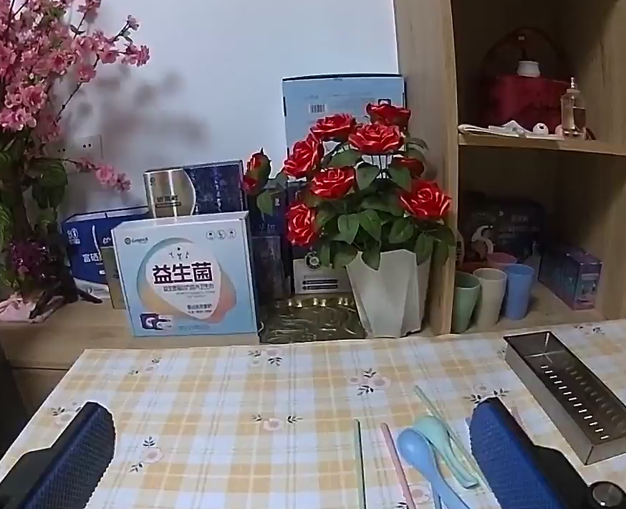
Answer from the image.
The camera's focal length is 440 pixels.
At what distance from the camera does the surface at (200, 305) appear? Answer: 33.5 in.
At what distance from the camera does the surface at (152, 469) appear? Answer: 18.4 in.
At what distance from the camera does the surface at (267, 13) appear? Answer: 37.3 in.
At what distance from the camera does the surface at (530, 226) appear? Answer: 39.4 in.
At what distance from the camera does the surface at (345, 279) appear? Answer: 40.5 in.
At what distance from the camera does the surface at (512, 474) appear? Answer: 3.5 in.
